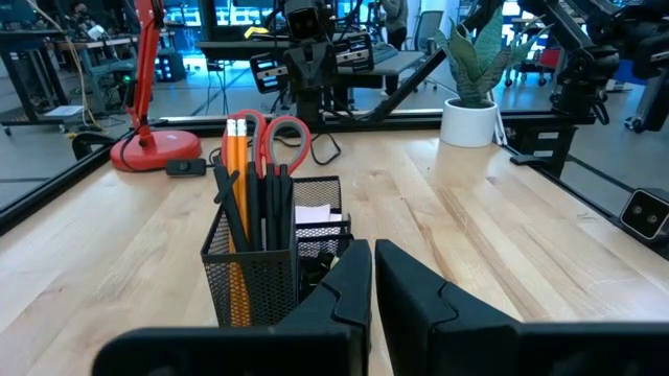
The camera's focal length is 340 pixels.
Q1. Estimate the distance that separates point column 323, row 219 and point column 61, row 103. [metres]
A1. 4.66 m.

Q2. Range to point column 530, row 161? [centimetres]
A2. 56 cm.

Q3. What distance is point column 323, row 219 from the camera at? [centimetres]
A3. 39 cm.

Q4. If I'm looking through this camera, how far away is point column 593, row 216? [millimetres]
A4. 419 mm.

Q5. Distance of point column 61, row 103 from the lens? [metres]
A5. 3.75 m.

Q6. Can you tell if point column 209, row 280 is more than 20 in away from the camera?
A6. No.

